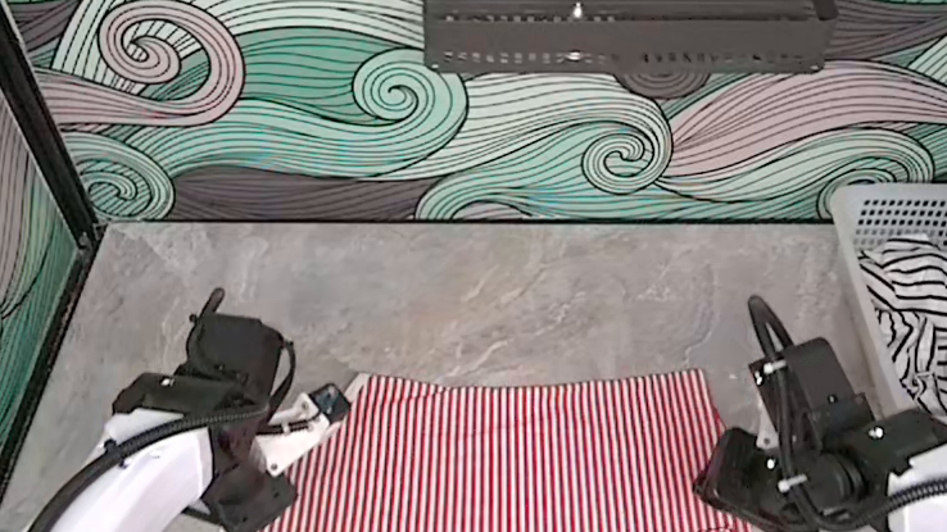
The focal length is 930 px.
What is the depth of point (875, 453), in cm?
61.1
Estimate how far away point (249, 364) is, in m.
0.723
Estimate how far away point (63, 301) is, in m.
1.221
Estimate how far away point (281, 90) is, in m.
1.133
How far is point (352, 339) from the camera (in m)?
1.114
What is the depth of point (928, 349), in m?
1.061
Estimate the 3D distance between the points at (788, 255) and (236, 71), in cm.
72.7
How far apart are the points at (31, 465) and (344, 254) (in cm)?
43.8
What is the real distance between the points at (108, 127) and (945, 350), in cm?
103.4
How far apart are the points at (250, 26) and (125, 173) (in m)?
0.302
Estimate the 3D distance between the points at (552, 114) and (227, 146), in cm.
40.4
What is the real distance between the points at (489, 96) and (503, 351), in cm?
30.6
